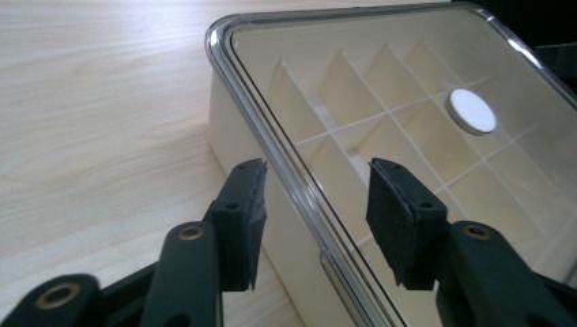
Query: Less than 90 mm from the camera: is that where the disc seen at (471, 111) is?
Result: No.
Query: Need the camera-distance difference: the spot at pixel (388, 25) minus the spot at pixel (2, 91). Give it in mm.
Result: 66 mm more distance.
